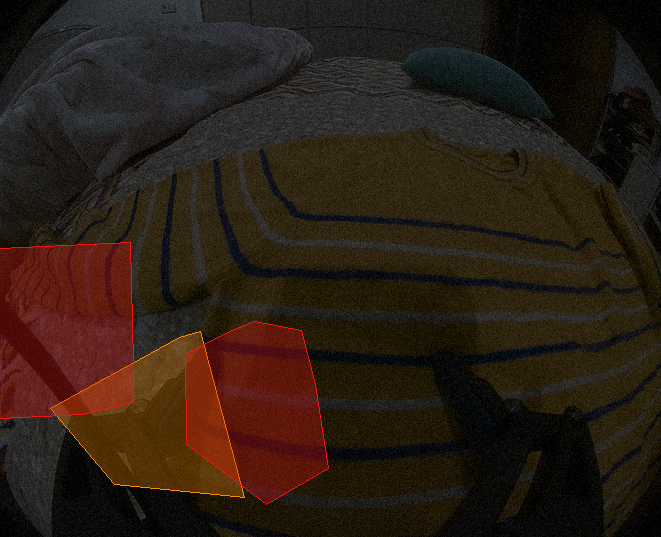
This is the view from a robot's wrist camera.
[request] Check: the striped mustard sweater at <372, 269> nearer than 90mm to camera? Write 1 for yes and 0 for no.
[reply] 0
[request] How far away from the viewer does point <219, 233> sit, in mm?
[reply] About 142mm.
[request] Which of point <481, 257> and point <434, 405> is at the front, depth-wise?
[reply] Point <434, 405>.
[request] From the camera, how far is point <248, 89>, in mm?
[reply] About 418mm.
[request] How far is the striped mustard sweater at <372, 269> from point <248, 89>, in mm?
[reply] About 530mm.
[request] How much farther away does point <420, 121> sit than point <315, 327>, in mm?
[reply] About 183mm.
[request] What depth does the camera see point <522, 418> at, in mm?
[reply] About 51mm.
